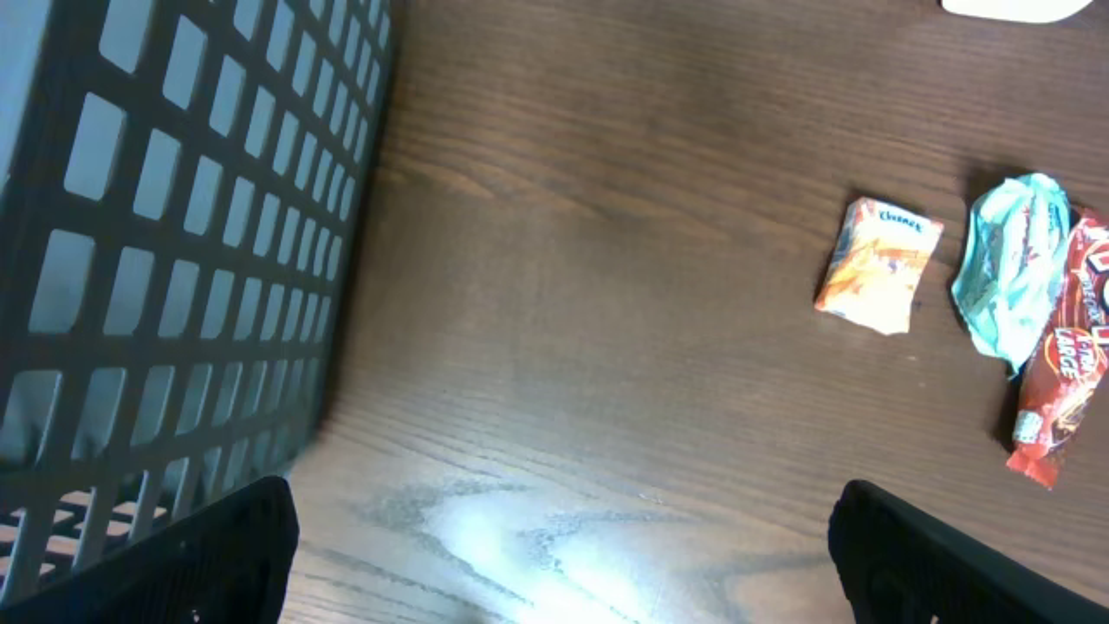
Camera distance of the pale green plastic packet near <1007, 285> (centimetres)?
32.6

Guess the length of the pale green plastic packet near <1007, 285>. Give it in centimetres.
11.5

